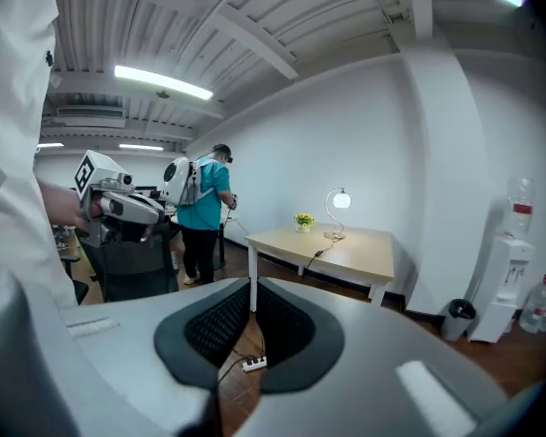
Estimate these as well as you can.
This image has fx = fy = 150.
As for pixel <340, 152> and pixel <231, 273>, the farther away is pixel <231, 273>.
As for pixel <300, 172> and pixel <243, 197>, the farther away is pixel <243, 197>.
As for pixel <256, 128> and pixel <359, 285>, the farther away is pixel <256, 128>.
Pixel <243, 273> has a depth from the camera of 1.93 metres.
The straight-line distance between pixel <243, 197> and pixel <340, 152> is 1.67 metres.
The distance of pixel <300, 172> from pixel <243, 273> is about 1.52 metres.
